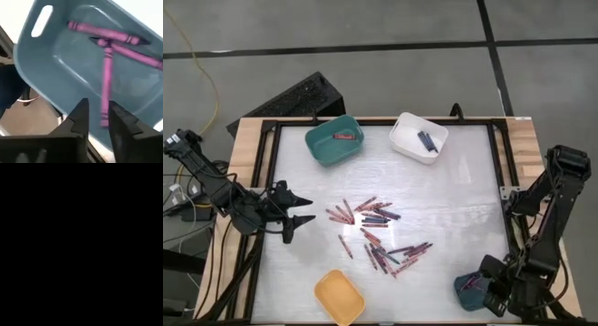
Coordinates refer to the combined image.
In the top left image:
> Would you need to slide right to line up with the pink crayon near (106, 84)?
Yes
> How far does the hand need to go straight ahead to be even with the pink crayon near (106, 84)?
5.1 centimeters
